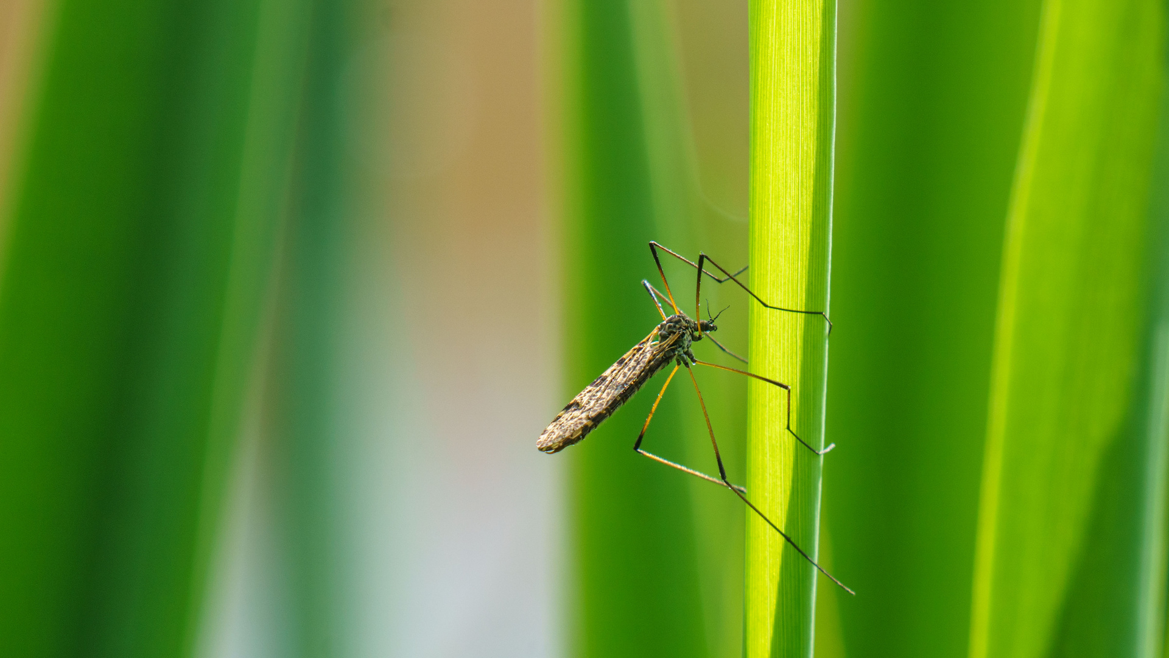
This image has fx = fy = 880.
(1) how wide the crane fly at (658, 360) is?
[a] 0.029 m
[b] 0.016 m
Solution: [b] 0.016 m
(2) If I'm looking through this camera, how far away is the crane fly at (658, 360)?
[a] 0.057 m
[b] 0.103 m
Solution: [a] 0.057 m
